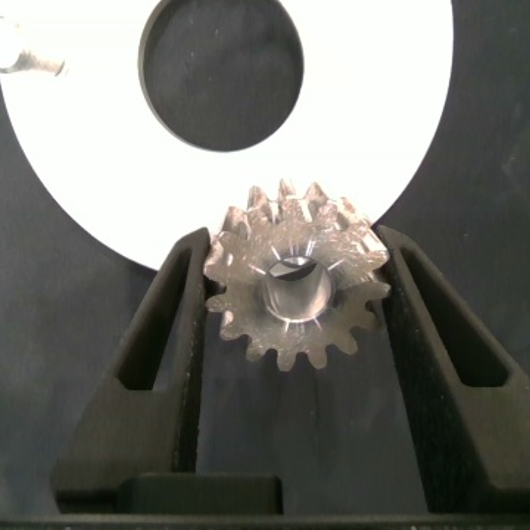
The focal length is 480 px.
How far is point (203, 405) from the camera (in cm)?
18.7
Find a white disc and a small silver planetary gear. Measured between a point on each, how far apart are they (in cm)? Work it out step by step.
White disc: at (146, 189), depth ≈ 15.7 cm
Small silver planetary gear: at (296, 256), depth ≈ 10.2 cm
Offset across the image ≈ 4.9 cm
Depth offset = 15.7 − 10.2 = 5.5 cm
Total distance = √(offset across the image² + depth offset²) = √(4.9² + 5.5²) = 7.4 cm
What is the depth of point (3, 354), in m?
0.18
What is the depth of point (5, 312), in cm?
18.0
